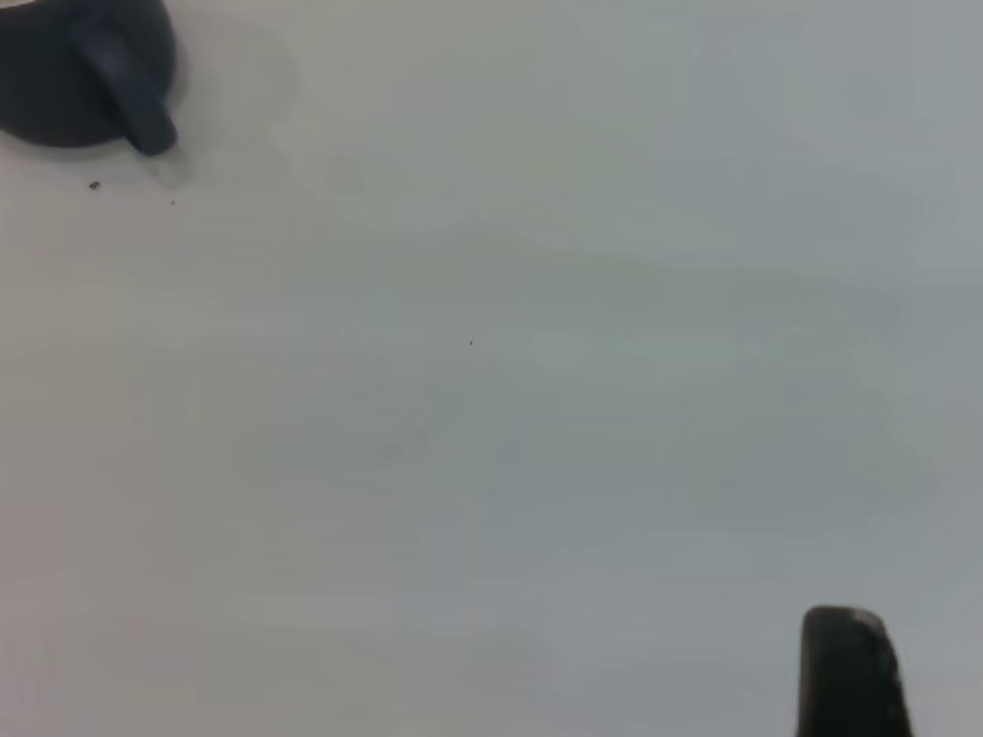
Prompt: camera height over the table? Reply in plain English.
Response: The camera is 45.7 centimeters above the table.

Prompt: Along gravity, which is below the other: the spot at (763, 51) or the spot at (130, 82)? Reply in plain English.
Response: The one that's lower is the spot at (763, 51).

